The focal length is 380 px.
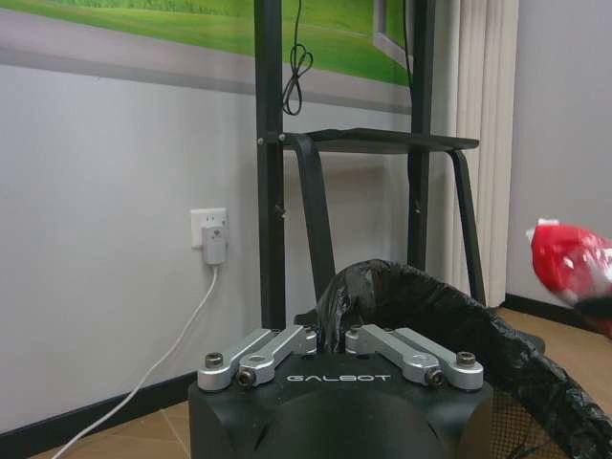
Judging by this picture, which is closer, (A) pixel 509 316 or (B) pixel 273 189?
(B) pixel 273 189

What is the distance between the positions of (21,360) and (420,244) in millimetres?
992

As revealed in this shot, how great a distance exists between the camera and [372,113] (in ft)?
3.66

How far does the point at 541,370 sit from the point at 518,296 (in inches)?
51.61

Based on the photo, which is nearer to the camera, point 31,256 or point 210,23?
point 31,256

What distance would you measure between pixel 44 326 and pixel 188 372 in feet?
1.03

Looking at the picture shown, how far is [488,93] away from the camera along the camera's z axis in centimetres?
120.3

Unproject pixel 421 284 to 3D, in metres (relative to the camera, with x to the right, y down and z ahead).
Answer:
(0.087, 0.037, 0.288)

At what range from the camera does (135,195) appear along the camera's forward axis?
75.4cm

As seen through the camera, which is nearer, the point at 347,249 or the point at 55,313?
the point at 55,313

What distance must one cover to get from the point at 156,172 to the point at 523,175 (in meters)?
1.22

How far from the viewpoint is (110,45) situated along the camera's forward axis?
0.69 meters

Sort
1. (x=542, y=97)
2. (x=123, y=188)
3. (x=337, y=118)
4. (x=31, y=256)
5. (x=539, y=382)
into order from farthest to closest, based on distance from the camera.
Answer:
(x=542, y=97), (x=337, y=118), (x=123, y=188), (x=31, y=256), (x=539, y=382)

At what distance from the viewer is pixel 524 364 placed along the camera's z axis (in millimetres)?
262

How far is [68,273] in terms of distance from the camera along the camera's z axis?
0.70 m

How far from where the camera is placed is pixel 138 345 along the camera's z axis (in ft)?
2.61

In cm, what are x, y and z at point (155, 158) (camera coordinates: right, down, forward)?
(-30.9, -15.9, 76.9)

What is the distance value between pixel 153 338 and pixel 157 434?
191mm

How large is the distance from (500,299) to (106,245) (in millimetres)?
1308

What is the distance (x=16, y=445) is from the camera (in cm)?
68.1

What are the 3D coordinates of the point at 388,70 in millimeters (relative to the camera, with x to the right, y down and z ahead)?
(246, -499, 1133)

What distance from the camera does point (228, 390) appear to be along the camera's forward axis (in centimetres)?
14.6

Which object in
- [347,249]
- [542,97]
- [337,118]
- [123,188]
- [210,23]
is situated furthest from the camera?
[542,97]
